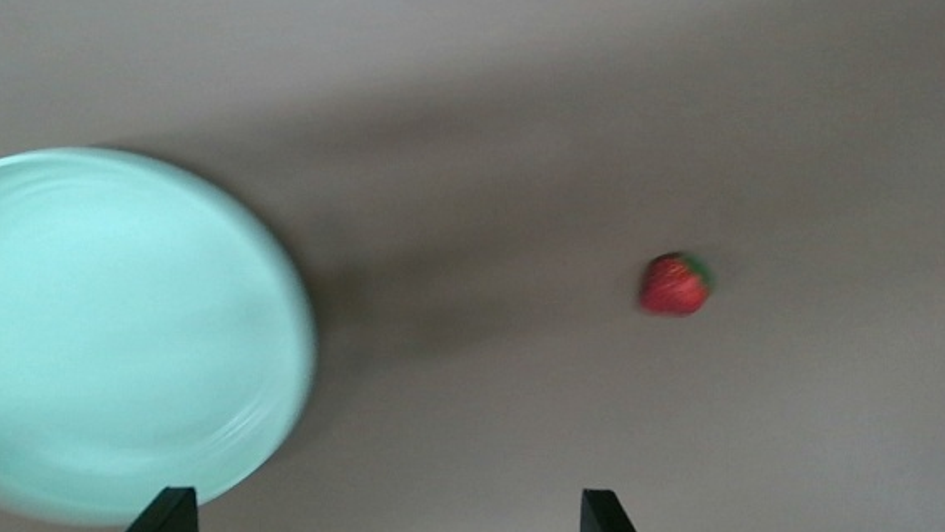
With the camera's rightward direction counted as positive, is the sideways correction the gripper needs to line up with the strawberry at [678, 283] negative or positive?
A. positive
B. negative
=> A
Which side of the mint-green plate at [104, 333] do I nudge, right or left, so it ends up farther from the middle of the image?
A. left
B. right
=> B
